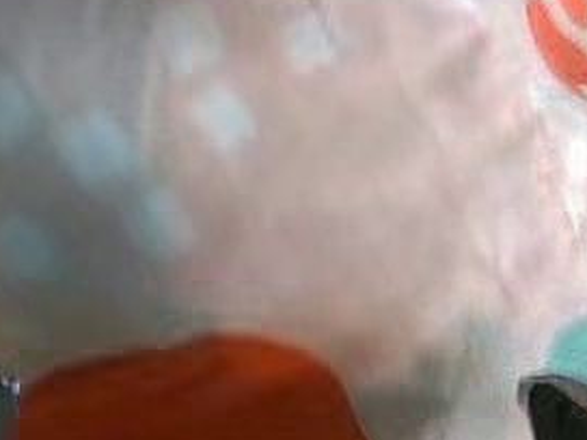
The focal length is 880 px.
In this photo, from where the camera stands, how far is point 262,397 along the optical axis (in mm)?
124

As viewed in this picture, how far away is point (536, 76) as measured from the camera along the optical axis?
14.3 cm

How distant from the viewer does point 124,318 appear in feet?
0.40

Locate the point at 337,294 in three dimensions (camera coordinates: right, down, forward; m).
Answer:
(0.006, 0.010, 0.122)

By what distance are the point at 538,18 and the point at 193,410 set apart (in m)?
0.09

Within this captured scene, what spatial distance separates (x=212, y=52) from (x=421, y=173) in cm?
3.5

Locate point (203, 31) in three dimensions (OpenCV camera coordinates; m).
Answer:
(-0.012, -0.024, 0.112)

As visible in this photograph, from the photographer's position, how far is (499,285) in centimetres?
13.3

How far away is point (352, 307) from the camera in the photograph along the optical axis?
4.82 inches

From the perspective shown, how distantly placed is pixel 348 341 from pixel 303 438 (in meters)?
0.02

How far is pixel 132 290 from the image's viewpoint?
0.395ft

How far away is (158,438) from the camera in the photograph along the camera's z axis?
0.414 feet

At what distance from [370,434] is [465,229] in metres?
0.03

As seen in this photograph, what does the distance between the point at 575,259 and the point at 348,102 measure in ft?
0.16

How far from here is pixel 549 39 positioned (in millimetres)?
155

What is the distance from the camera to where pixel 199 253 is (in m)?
0.12

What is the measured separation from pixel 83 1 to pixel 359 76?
0.125ft

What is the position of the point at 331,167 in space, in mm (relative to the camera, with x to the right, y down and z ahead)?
(5, -7, 121)
